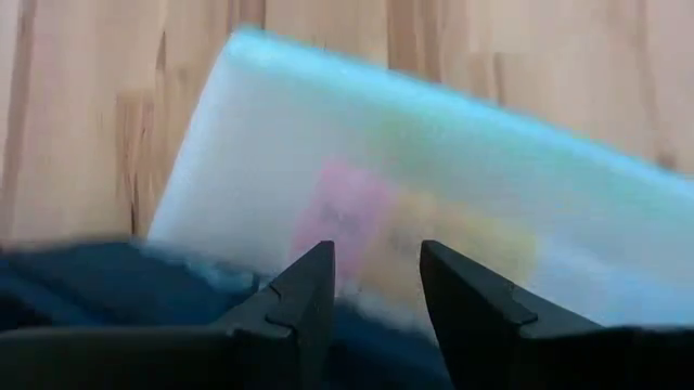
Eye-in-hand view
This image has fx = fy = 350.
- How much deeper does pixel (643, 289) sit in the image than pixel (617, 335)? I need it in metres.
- 0.132 meters
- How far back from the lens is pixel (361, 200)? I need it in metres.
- 0.185 meters
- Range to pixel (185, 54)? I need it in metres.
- 0.200 meters
